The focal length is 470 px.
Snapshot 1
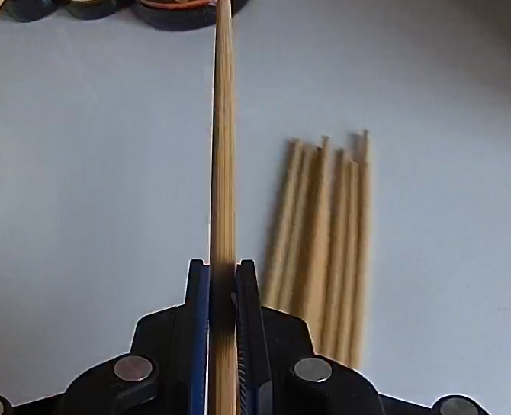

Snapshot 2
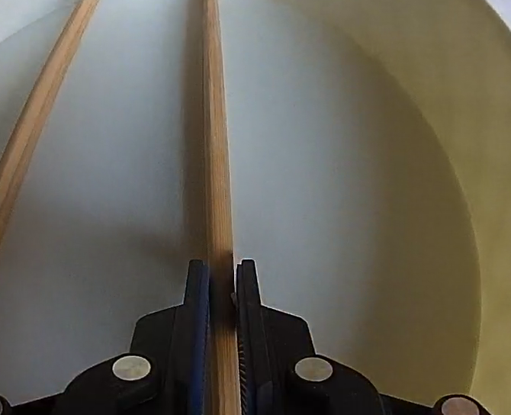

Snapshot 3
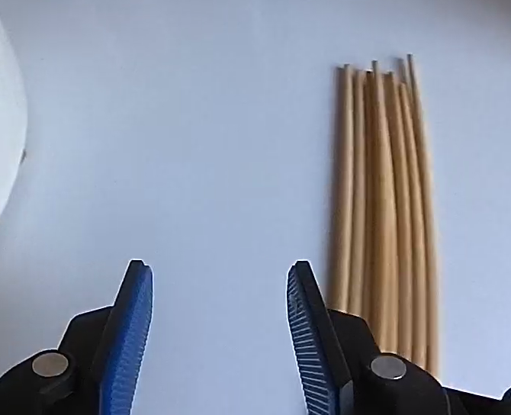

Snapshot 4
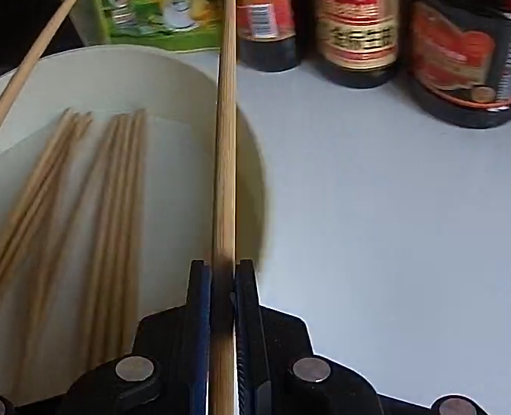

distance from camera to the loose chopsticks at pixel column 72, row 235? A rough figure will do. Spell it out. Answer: Two hundred eighty-five millimetres.
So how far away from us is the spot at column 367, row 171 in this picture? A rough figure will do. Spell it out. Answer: Three hundred ten millimetres.
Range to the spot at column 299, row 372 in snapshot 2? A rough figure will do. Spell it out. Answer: Seventy-eight millimetres.
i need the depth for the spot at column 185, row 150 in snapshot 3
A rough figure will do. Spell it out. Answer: Two hundred sixty-six millimetres.
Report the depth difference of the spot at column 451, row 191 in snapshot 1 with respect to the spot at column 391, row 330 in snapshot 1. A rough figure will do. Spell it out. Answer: Thirty-six millimetres.
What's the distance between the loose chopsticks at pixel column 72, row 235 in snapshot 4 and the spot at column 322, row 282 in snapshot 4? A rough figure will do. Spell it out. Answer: One hundred fifty-eight millimetres.
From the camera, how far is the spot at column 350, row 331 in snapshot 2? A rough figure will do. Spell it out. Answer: One hundred thirty-eight millimetres.
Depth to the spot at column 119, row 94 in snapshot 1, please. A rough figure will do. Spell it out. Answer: Three hundred nineteen millimetres.
